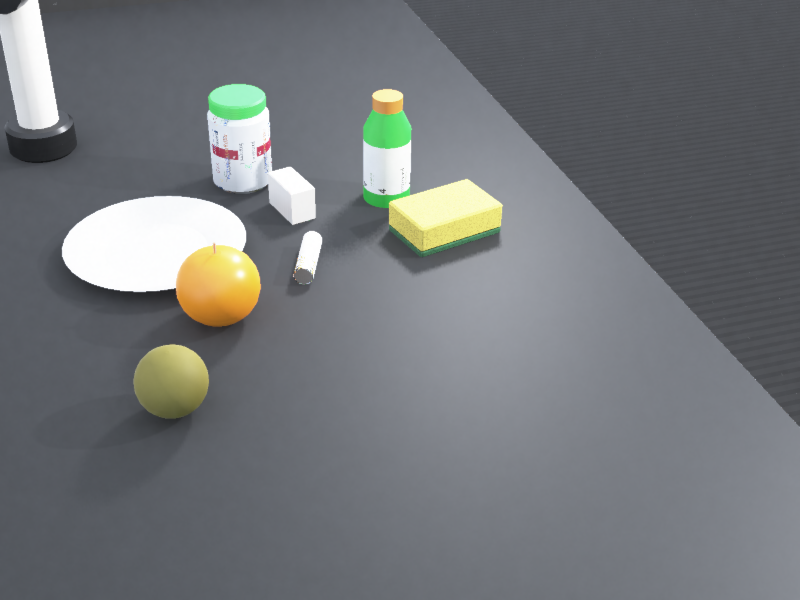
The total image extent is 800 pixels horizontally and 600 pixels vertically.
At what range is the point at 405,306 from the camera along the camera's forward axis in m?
0.968

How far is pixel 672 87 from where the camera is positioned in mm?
3457

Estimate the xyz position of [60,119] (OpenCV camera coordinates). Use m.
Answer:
(-0.374, -0.199, 1.189)

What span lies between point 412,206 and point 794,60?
301.5 cm

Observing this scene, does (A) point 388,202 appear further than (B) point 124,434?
Yes

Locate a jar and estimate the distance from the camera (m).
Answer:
(239,138), 1.087 m

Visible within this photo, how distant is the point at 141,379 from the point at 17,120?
20.00 inches

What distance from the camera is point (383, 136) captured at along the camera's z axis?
3.500 feet

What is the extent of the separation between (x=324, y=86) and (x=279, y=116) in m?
0.101

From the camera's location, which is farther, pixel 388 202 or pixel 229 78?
pixel 229 78

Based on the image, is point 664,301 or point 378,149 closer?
point 664,301

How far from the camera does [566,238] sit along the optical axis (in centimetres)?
106.9

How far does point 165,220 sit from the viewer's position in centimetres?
107.3

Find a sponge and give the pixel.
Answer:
(444, 217)

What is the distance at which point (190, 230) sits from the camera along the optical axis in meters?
1.061

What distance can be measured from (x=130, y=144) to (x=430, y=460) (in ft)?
1.983

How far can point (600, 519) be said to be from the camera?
0.759m

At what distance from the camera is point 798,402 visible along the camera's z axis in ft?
7.157

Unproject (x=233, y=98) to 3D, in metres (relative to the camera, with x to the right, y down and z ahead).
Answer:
(-0.168, -0.203, 1.087)
